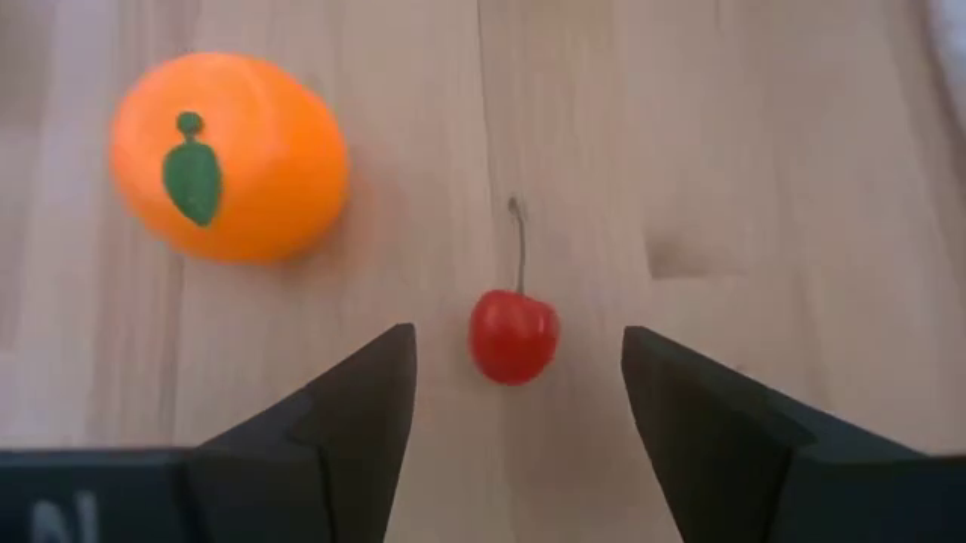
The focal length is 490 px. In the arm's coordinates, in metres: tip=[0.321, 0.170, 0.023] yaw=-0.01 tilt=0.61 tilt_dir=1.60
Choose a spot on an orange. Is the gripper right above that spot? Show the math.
Orange: at (230, 157)
Going straight down, the gripper lands at: (524, 354)
Gap right in the image ~ -0.066 m
Gap up in the image ~ 0.040 m
Image right, in the arm's axes = (cos(yaw), sin(yaw)) = (cos(-0.01), sin(-0.01)) = (1.000, -0.010)
Image up, in the arm's axes = (-sin(yaw), cos(yaw)) = (0.010, 1.000)
Move = gap right * image right + gap up * image up = -0.066 * (1.000, -0.010) + 0.040 * (0.010, 1.000) = (-0.066, 0.041) m
Target = tip + move = (0.321, 0.170) + (-0.066, 0.041) = (0.255, 0.211) m
Distance to move = sqrt((-0.066)**2 + 0.041**2) = 0.078 m
Lined up (within 0.02 m)? 0.078 >= 0.02, so no
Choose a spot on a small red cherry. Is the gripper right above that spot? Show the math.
Small red cherry: at (513, 335)
Going straight down, the gripper lands at: (524, 354)
Gap right in the image ~ -0.003 m
Gap up in the image ~ 0.005 m
Image right, in the arm's axes = (cos(yaw), sin(yaw)) = (cos(-0.01), sin(-0.01)) = (1.000, -0.010)
Image up, in the arm's axes = (-sin(yaw), cos(yaw)) = (0.010, 1.000)
Move = gap right * image right + gap up * image up = -0.003 * (1.000, -0.010) + 0.005 * (0.010, 1.000) = (-0.003, 0.005) m
Target = tip + move = (0.321, 0.170) + (-0.003, 0.005) = (0.318, 0.175) m
Distance to move = sqrt((-0.003)**2 + 0.005**2) = 0.006 m
Lined up (within 0.02 m)? 0.006 < 0.02, so yes
